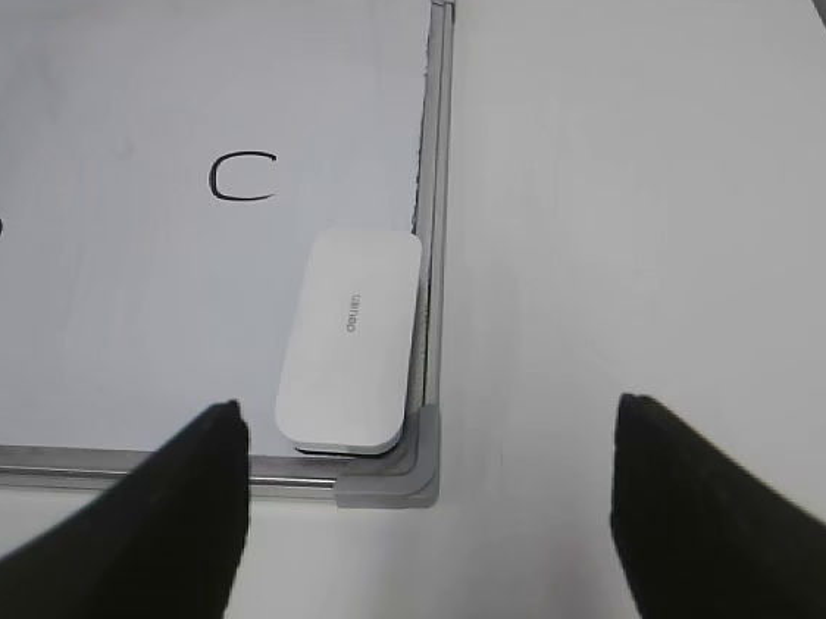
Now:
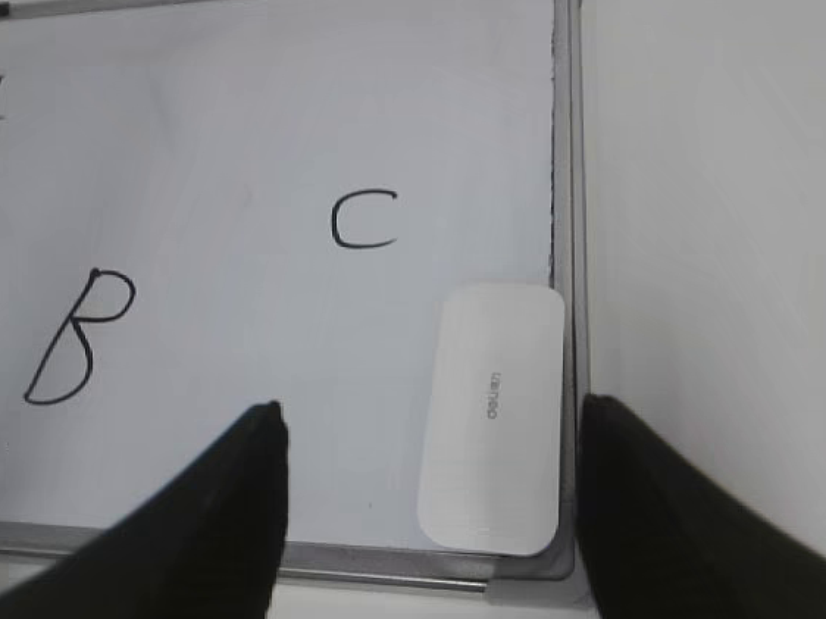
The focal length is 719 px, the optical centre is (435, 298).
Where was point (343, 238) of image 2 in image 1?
[221, 192]
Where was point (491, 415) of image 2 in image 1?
[350, 329]
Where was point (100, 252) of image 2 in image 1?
out of view
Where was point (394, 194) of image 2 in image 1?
[273, 157]
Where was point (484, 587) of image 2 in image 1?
[333, 483]
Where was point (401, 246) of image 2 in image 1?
[277, 200]
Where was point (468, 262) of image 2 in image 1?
[338, 216]
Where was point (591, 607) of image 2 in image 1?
[430, 502]
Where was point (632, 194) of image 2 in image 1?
[489, 172]
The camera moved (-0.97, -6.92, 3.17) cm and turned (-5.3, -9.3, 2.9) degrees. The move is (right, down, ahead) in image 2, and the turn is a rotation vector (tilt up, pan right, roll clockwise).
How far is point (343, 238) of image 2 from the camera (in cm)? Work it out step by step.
Same point in image 1: (221, 192)
Lens distortion: small
Without the rotation = (221, 192) rotated by (5.3, 9.3, -2.9) degrees = (334, 136)
Disparity in y = 136 - 238 = -102 px
Pixels from centre = 136 - 298 = -162 px
Depth = (focal length * move down - pixels from centre * move ahead) / disparity = (719 * (-6.92) - (-162) * 3.17) / (-102) = (-4975.48 - (-513.54)) / (-102) = -4461.94 / (-102) = 43.7 cm
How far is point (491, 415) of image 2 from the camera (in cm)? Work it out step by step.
Same point in image 1: (350, 329)
Lens distortion: small
Without the rotation = (350, 329) rotated by (5.3, 9.3, -2.9) degrees = (467, 264)
Disparity in y = 264 - 415 = -151 px
Pixels from centre = 264 - 298 = -34 px
Depth = (focal length * move down - pixels from centre * move ahead) / disparity = (719 * (-6.92) - (-34) * 3.17) / (-151) = (-4975.48 - (-107.78)) / (-151) = -4867.7 / (-151) = 32.2 cm
